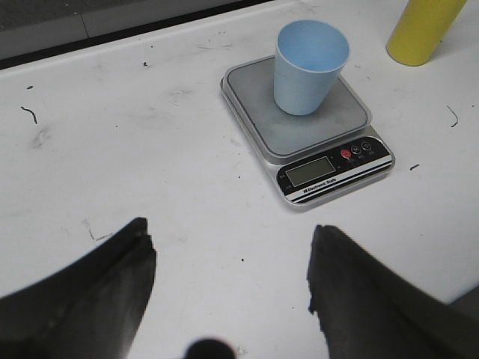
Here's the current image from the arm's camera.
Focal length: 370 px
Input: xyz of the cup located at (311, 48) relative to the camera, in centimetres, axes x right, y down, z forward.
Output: [7.9, -12.6, 40.4]
